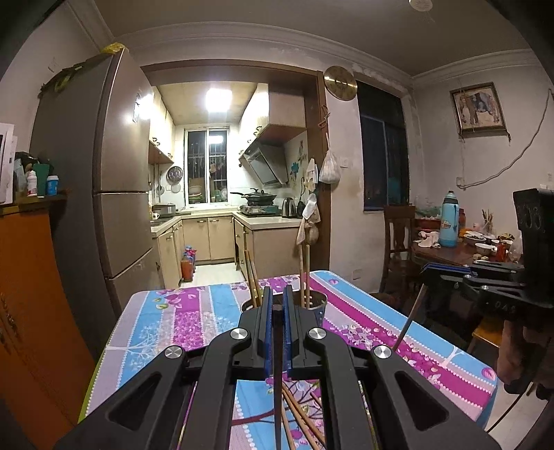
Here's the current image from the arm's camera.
Q: Which is nearest the camera out of the spot at pixel (220,343) and the spot at pixel (184,208)? Answer in a sentence.
A: The spot at pixel (220,343) is nearer.
Q: What's the z-distance of the spot at pixel (304,238) from the camera? Use feet. Answer in a sentence.
A: Its depth is about 5.9 feet.
Q: distance from camera to the spot at pixel (447,254)? Use feet. Answer in a sentence.
A: The depth is 3.0 feet.
Q: Where along the depth axis is the spot at pixel (436,106), counting from the camera? Use feet. Answer in a sentence.
A: I'd estimate 5.0 feet.
